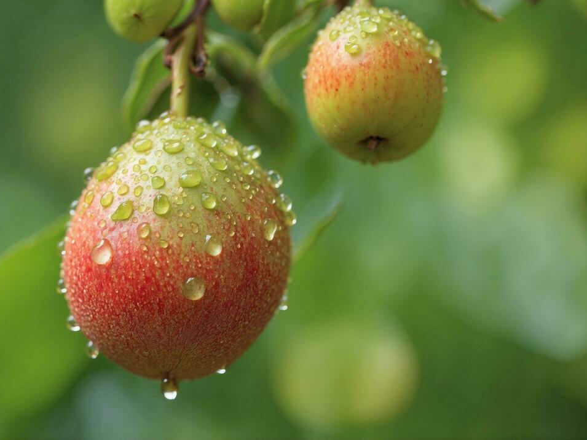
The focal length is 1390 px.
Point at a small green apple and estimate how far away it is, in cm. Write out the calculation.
Position in the image: (374, 84)
Edge pixels: (360, 5), (386, 161)
Apparent size = √((386 − 360)² + (161 − 5)²) = 158 px
Actual size ≈ 2.9 cm
Depth = focal length × actual size / apparent size = 1390 × 2.9 / 158 = 25.5 cm
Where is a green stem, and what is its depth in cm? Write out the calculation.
Position in the image: (182, 72)
Edge pixels: (177, 115), (188, 26)
Apparent size = √((188 − 177)² + (115 − 26)²) = 90 px
Actual size ≈ 1.7 cm
Depth = focal length × actual size / apparent size = 1390 × 1.7 / 90 = 26.3 cm
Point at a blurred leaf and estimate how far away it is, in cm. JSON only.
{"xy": [13, 333], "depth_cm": 34.6}
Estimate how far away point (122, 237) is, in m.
0.239
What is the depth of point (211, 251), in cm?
23.8
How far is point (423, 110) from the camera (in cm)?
25.2
